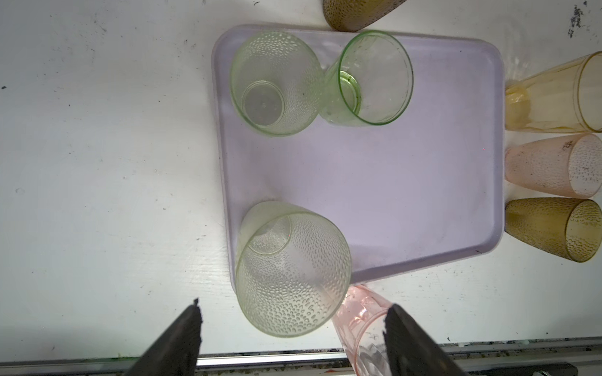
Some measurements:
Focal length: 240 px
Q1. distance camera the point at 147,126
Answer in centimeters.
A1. The camera is 22.7 cm from the point at 147,126.

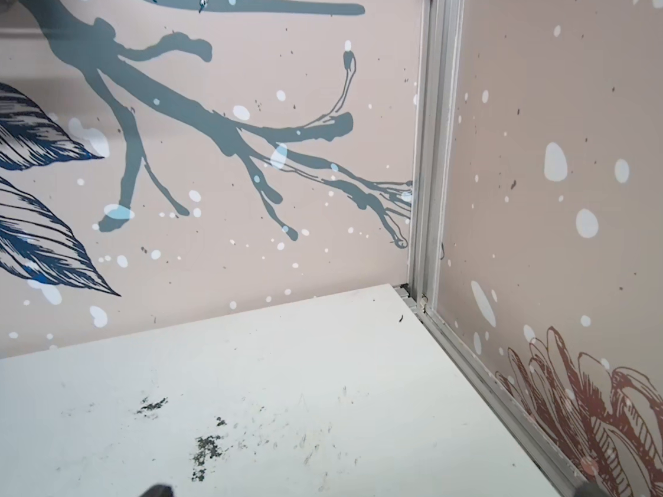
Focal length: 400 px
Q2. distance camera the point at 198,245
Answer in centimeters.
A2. The camera is 55.1 cm from the point at 198,245.

